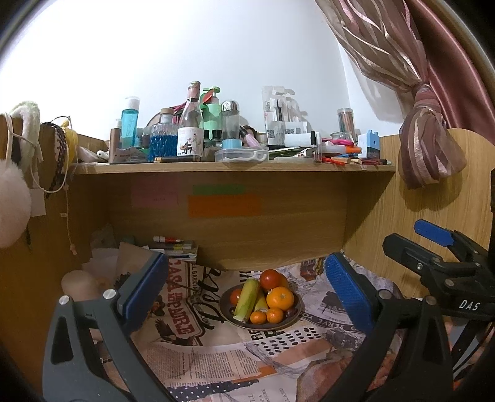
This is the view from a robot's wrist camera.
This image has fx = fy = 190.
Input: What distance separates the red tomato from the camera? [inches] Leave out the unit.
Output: 16.0
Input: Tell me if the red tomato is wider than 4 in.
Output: no
